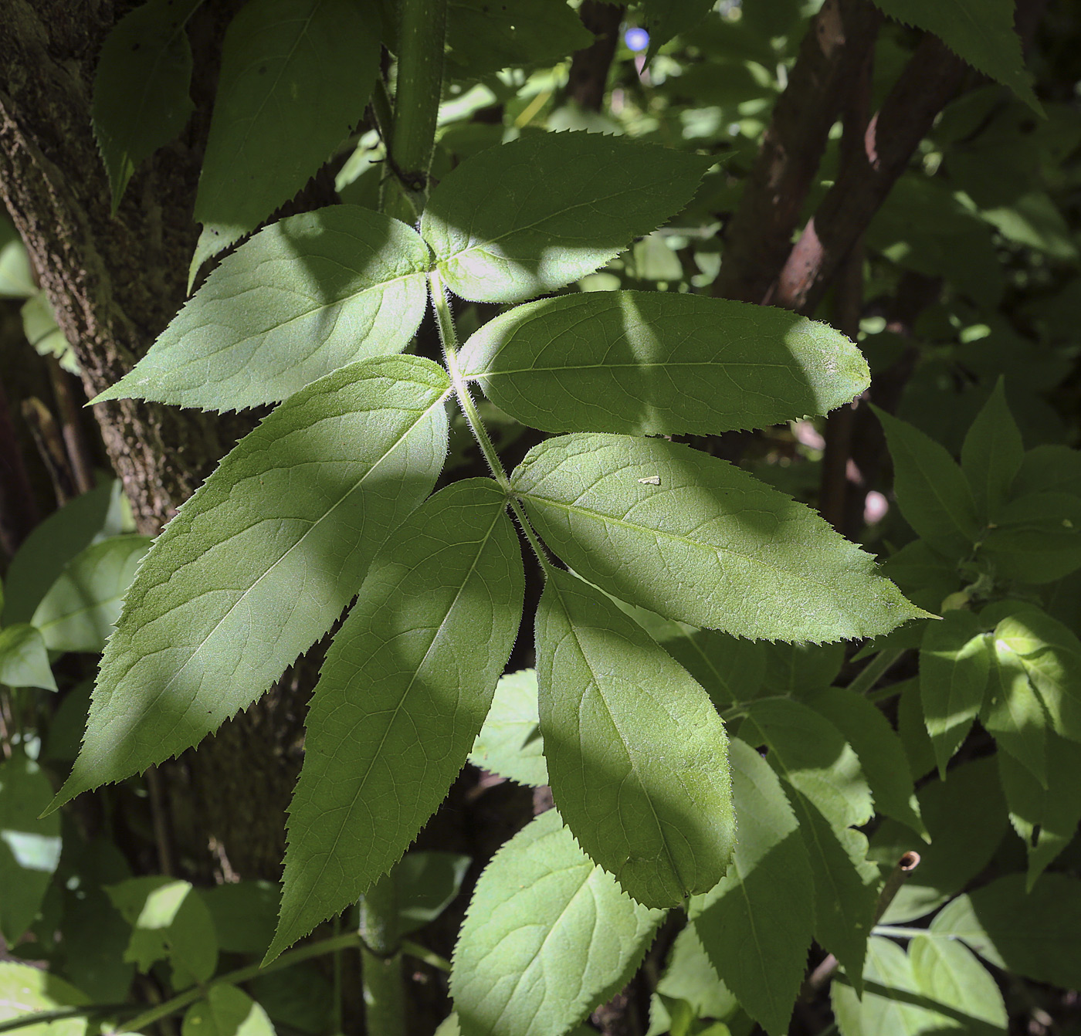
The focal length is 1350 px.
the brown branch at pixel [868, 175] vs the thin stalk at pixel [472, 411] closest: the thin stalk
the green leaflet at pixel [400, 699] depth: 268 mm
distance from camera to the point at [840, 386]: 284 mm
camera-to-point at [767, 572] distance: 274 mm
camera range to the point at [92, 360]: 400 mm
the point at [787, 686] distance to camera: 399 mm
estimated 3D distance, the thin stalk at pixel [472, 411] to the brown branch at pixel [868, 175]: 202 mm
